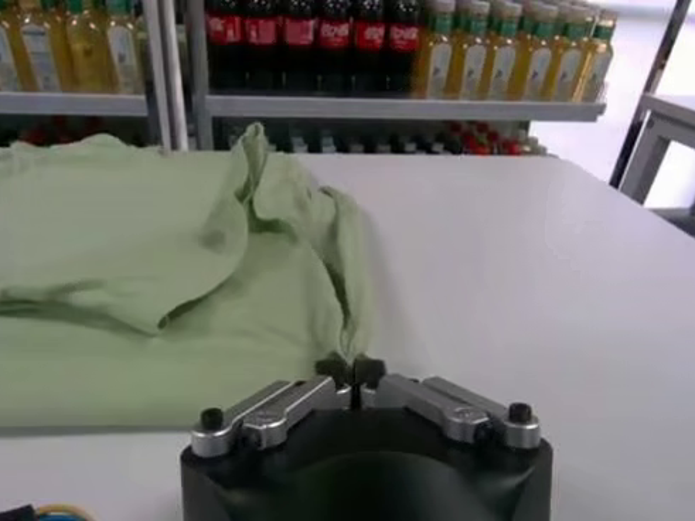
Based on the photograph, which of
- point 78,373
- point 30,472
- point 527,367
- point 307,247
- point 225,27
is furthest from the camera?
point 225,27

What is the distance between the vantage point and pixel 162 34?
753 mm

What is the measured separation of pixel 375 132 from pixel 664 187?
1598mm

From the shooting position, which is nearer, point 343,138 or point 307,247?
point 307,247

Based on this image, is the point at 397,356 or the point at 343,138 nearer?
the point at 397,356

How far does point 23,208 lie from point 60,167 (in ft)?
0.234

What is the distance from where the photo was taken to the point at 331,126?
1.215 meters

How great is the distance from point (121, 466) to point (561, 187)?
16.94 inches

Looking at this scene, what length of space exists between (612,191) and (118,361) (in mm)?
450

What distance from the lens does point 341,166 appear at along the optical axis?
46.2 centimetres

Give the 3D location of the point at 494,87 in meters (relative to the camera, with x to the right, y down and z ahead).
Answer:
(0.318, -0.375, 1.021)

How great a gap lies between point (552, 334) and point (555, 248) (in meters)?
0.108

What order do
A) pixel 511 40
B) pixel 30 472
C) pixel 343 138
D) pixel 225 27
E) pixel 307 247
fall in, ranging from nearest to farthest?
1. pixel 30 472
2. pixel 307 247
3. pixel 225 27
4. pixel 511 40
5. pixel 343 138

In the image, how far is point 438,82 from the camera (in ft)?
3.283

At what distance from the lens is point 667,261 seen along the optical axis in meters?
0.346

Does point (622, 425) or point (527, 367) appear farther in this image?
point (527, 367)

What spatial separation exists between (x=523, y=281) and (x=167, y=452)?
9.26 inches

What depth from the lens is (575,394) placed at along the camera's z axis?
22.9cm

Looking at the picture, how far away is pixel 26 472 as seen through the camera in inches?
6.78

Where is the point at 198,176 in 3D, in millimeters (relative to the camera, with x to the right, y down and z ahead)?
(-128, -72, 402)

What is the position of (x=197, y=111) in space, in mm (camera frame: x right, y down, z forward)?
(-291, -289, 903)

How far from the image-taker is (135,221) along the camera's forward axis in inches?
13.27

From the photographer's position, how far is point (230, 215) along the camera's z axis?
0.309 meters
